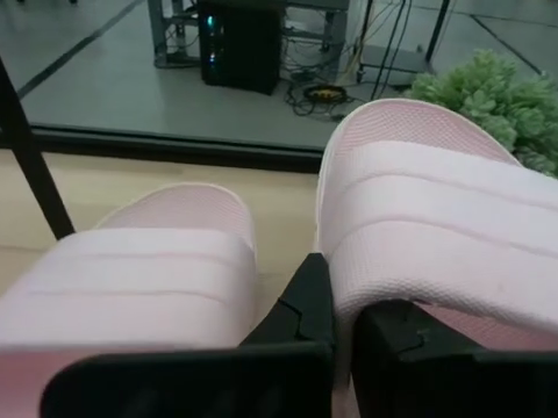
Q1. Estimate, in the real 3D scene, the distance from the surface at x=410, y=237 to the surface at x=223, y=50. Use m. No need to be exact.
A1. 2.4 m

Q2. From this vantage point, how far off is the surface at x=229, y=187 (m)? No need to be exact.
A2. 0.3 m

Q3. The surface at x=410, y=237 is how far from the camera (m)? No need to be exact.
A3. 0.1 m

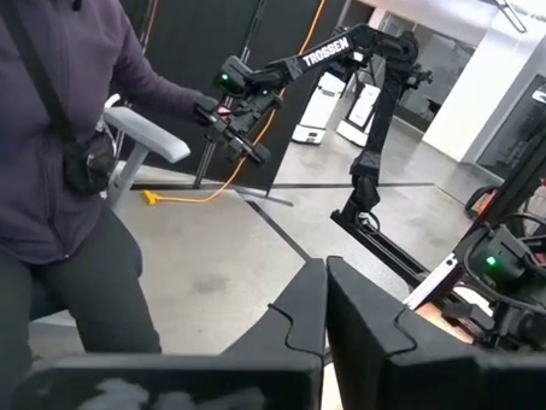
Q4. Estimate, in the real 3D scene, the distance from the surface at x=321, y=300 to the surface at x=11, y=116. Use m. No need to be exact.
A4. 0.6 m

Q5. From this vantage point, how far off is the surface at x=350, y=220 (m)? No need to be exact.
A5. 0.9 m

Q6. The surface at x=545, y=48 is how far from the camera (m)? No need to be exact.
A6. 4.7 m

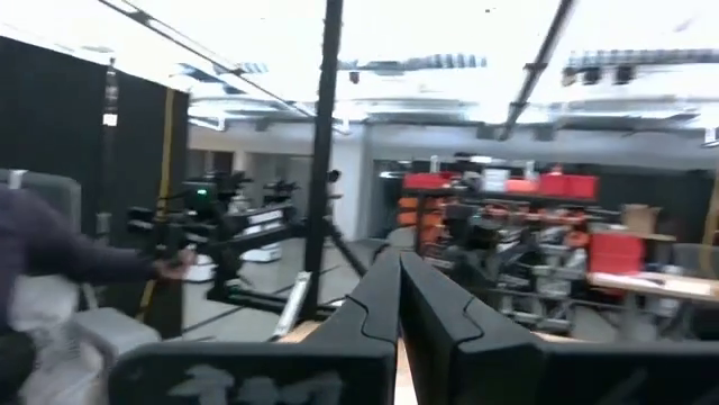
Q7. Estimate, in the real 3D scene, the distance from the surface at x=692, y=87 to the surface at x=371, y=308. Use m. No need to be exact.
A7. 5.6 m

Q8. From this vantage point, how far off is the surface at x=692, y=87 (m)? No need to be exact.
A8. 4.0 m

Q9. The surface at x=14, y=82 is how far from the camera (m)? No need to be exact.
A9. 1.7 m

